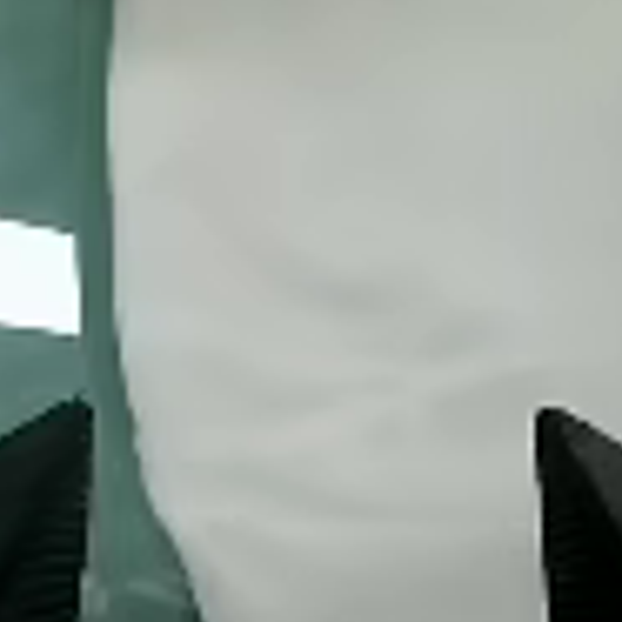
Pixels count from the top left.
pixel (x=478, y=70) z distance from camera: 25.6 centimeters
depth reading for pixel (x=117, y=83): 22.5 centimeters
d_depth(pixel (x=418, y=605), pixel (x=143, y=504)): 6.5 centimeters
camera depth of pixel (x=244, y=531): 30.4 centimeters
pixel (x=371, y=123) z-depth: 25.3 centimeters
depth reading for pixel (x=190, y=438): 27.9 centimeters
